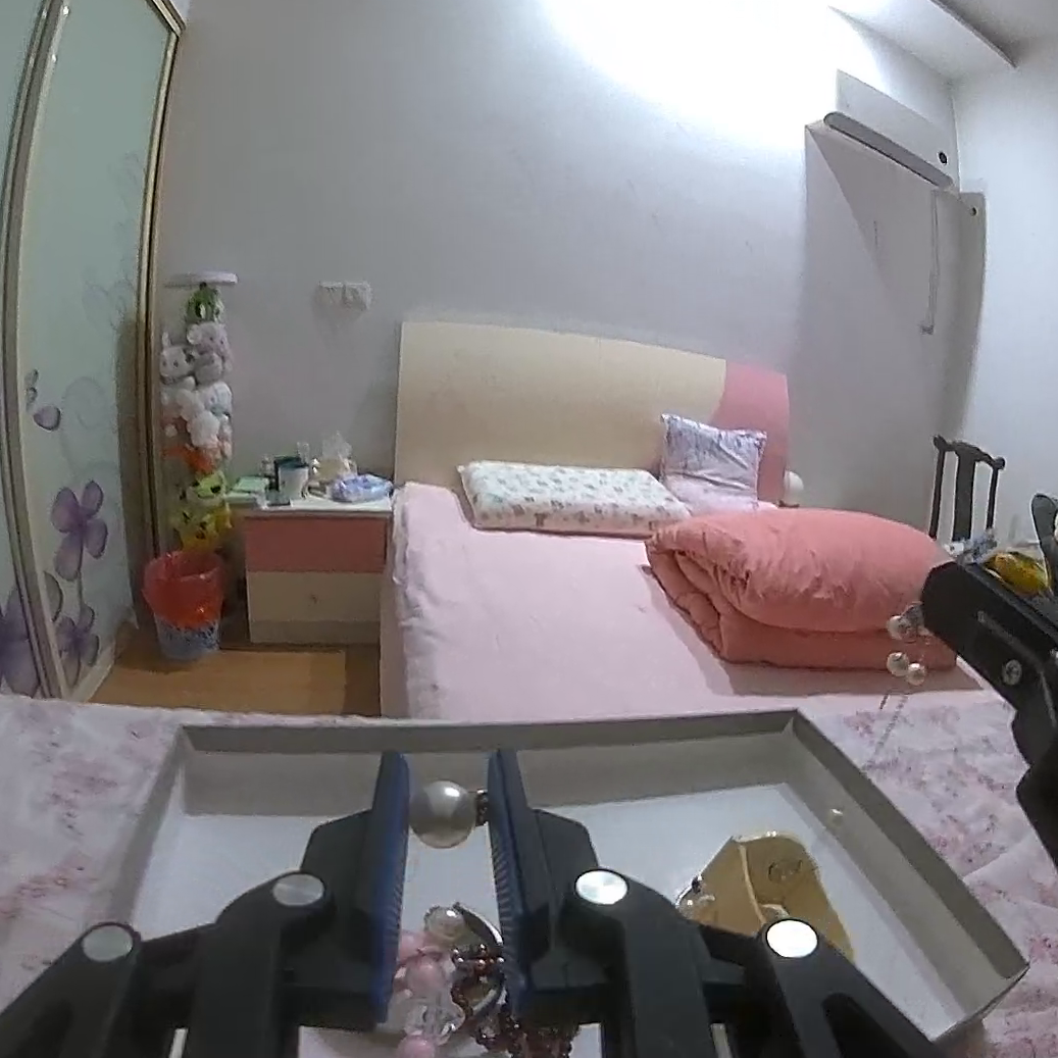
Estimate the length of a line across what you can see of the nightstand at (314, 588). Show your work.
Physical size ≈ 46.2 cm
Edge pixels: (314, 497), (314, 644)
Size in the image = 644 - 497 = 147 px
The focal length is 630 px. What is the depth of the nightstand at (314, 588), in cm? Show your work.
Depth = focal length × physical size / size in the image = 630 × 46.2 / 147 = 198.0 cm
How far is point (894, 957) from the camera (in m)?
0.187
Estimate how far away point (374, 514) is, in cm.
181.2
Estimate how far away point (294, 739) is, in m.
0.276
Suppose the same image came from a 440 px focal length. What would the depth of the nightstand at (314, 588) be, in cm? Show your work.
Depth = focal length × physical size / size in the image = 440 × 46.2 / 147 = 138.3 cm
